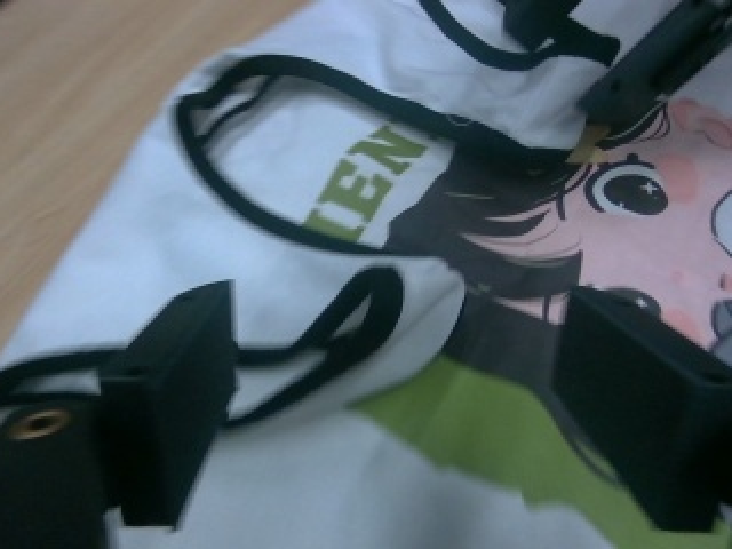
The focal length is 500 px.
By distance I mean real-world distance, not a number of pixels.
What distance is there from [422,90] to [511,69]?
0.125ft

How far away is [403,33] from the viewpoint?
9.34 inches

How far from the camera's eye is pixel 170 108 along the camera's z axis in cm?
22.4

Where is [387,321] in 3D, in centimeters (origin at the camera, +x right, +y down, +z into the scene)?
(0.6, 1.4, 14.5)

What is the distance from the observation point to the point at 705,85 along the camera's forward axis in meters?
0.19

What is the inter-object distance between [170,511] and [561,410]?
10.8 cm

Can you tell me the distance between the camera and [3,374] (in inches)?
6.05

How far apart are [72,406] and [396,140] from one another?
0.16 meters

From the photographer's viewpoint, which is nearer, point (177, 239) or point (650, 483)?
point (650, 483)

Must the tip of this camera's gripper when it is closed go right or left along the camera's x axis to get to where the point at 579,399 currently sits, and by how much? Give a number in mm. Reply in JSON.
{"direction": "right", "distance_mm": 34}

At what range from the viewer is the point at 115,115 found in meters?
0.24

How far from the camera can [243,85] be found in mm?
228

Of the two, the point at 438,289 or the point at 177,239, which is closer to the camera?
the point at 438,289

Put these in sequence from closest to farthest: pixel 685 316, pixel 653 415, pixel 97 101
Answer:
pixel 653 415 < pixel 685 316 < pixel 97 101

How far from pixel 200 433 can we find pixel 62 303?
0.12 m

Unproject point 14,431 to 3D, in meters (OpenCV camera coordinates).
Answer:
(-0.044, 0.020, 0.060)

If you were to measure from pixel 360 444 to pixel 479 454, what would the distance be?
3.3cm

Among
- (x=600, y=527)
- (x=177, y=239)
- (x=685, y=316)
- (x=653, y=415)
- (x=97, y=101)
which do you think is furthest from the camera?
(x=97, y=101)

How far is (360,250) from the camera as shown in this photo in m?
0.18

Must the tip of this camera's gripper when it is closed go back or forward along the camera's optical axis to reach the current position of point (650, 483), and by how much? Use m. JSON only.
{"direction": "back", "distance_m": 0.040}

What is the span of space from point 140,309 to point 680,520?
0.525ft

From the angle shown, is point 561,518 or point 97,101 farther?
point 97,101

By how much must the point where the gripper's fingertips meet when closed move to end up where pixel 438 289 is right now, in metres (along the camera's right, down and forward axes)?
(0.015, -0.003, 0.031)

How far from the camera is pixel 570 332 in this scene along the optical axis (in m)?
0.10

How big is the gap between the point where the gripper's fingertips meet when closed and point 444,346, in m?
0.05

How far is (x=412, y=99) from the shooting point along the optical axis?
212 millimetres

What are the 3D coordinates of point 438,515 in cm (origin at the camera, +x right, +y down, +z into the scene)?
(1.9, 6.3, 13.0)
